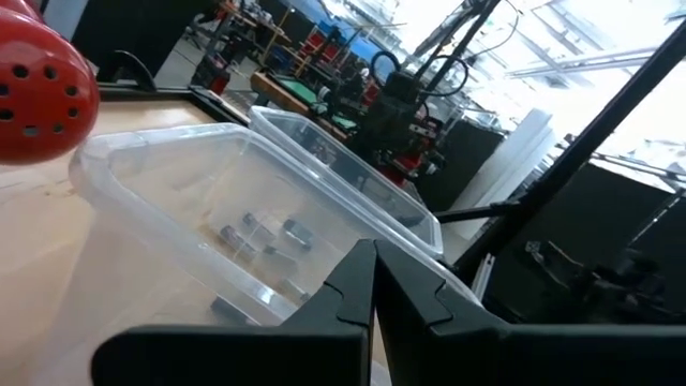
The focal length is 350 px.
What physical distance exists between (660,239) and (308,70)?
3123 millimetres

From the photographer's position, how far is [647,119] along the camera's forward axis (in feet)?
11.570

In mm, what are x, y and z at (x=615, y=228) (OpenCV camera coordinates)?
(1903, 230, 2412)

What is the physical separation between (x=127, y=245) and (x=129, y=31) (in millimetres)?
3210

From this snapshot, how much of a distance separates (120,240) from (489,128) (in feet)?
17.922

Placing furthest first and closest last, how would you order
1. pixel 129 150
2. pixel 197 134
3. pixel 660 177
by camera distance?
pixel 660 177, pixel 197 134, pixel 129 150

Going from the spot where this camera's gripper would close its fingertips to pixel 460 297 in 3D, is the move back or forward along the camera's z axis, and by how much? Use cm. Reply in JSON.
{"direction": "back", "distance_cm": 4.1}

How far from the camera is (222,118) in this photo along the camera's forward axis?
75.3cm

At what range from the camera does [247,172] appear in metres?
0.313

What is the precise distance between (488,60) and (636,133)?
2059 mm

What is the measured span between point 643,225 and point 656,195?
25.6 centimetres

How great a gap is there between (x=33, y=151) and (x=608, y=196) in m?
3.240

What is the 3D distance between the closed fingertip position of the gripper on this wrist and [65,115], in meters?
0.123

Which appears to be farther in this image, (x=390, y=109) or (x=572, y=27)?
(x=572, y=27)

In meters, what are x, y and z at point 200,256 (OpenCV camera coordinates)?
(-0.058, 0.025, 0.140)

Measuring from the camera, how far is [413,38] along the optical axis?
464.4 centimetres

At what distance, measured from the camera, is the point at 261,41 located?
5.190 m

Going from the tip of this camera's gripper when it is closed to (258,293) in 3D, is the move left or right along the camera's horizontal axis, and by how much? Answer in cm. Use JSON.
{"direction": "left", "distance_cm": 4.6}

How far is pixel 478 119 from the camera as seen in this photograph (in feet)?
16.817

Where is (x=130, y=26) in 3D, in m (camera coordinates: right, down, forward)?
(-1.645, -1.301, 2.628)

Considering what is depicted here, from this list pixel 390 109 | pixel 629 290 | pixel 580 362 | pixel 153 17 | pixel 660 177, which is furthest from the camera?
pixel 660 177

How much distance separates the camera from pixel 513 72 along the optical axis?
4817mm

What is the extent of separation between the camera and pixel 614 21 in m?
3.480

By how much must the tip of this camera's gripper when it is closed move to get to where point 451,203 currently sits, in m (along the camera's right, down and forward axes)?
(1.543, 0.082, 4.939)

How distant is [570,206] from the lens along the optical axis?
2.744m

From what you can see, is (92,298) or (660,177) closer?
(92,298)

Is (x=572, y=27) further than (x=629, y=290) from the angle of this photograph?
Yes
